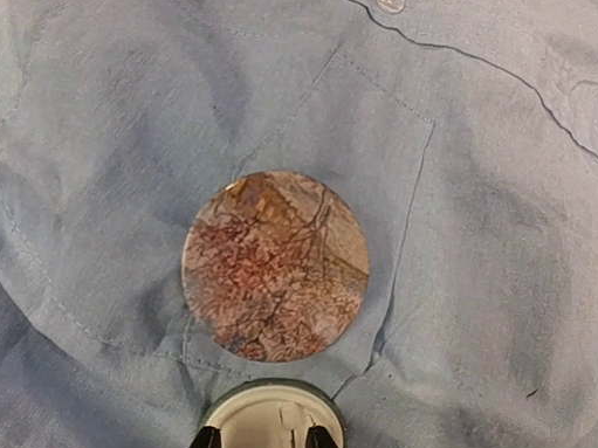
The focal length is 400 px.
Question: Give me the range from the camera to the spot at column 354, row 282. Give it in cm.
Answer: 9.4 centimetres

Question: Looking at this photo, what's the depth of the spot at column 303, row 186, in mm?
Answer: 91 millimetres

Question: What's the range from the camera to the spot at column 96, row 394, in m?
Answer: 0.093 metres

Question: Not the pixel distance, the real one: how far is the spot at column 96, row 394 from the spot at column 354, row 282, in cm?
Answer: 7.6 centimetres

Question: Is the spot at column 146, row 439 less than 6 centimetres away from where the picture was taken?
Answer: No

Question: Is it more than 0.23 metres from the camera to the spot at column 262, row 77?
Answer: No

